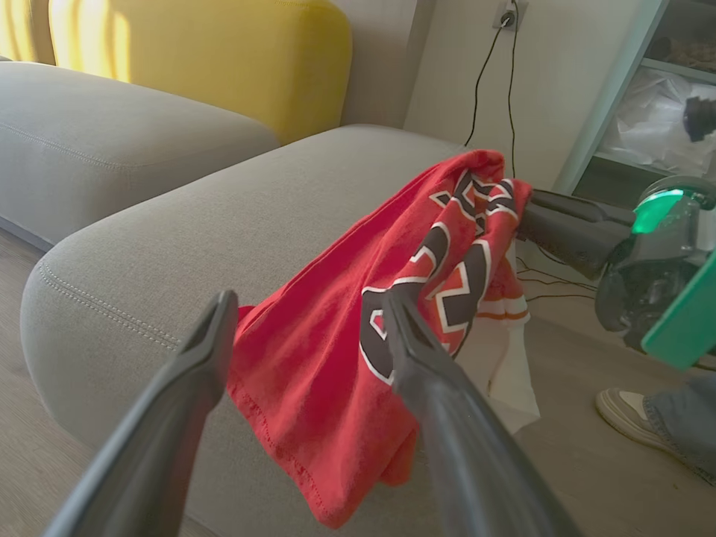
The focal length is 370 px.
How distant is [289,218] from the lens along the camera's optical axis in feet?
1.58

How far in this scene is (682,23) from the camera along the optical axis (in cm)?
104.3

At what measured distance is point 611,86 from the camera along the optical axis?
112.1cm

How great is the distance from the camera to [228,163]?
0.82m

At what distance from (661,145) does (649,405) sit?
753 millimetres

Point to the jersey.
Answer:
(307, 373)

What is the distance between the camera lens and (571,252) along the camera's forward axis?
205 millimetres

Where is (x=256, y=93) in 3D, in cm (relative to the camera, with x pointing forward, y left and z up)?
(102.0, 29.8, 51.3)

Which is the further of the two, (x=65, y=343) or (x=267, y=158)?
(x=267, y=158)

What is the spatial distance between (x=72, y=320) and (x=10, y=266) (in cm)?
72.9

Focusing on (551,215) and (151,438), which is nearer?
(151,438)

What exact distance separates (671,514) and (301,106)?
4.025ft

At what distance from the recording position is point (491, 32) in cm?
121.6

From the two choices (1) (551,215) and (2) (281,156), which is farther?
(2) (281,156)

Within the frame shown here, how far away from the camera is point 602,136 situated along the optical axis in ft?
3.77

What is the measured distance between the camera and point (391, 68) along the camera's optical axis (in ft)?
3.89

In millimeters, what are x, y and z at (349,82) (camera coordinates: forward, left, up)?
(1249, 32, 650)

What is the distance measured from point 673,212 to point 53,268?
1.710 ft
